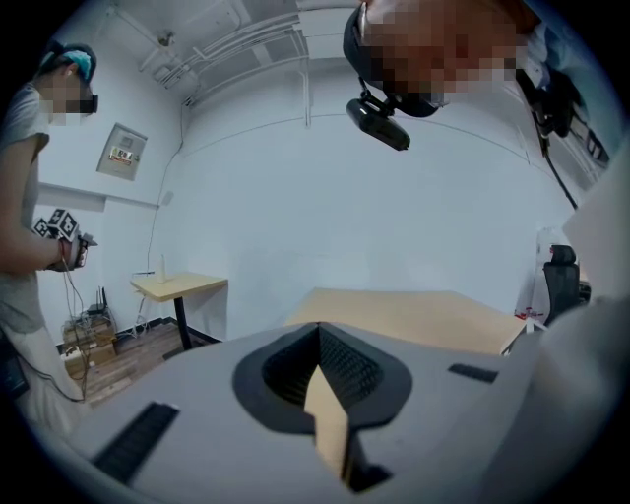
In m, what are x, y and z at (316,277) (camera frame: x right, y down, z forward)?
(0.007, 0.169, 0.964)

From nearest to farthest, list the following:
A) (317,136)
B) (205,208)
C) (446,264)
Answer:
(446,264), (317,136), (205,208)

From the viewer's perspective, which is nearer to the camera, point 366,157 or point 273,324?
point 366,157

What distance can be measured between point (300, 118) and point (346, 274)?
1236 millimetres

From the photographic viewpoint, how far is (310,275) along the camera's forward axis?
97.0cm

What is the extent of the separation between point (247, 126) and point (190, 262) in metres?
1.38

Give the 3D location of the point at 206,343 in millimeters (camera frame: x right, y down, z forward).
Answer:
(-1173, 988, 1239)

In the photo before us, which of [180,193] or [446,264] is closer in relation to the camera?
[446,264]

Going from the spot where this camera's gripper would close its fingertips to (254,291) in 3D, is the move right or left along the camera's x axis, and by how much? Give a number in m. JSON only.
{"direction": "left", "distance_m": 0.470}

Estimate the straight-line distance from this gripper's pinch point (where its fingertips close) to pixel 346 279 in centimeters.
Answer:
84.8

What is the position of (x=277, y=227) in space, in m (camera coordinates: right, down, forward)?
(-0.265, -0.163, 1.006)

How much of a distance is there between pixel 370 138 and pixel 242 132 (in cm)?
109.2

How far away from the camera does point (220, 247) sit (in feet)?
3.65

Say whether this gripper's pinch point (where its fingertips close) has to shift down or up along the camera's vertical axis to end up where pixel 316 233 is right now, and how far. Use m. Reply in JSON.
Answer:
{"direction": "up", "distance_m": 0.167}

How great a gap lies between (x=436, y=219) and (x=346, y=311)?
2.714 feet

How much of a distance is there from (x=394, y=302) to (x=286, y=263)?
699 millimetres

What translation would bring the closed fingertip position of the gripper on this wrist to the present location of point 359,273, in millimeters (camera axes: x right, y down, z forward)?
(271, 84, 800)

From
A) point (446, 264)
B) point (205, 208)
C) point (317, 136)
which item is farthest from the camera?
point (205, 208)

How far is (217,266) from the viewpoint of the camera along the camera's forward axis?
1.13 meters

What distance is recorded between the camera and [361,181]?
0.89m

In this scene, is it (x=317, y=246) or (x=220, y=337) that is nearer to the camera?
(x=317, y=246)

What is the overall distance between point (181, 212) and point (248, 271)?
1.05 metres

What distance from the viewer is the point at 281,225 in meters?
1.00

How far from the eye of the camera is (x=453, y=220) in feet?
2.54

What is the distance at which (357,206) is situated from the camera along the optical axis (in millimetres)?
898

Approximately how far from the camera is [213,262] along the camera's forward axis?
1135mm

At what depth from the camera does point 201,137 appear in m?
1.16
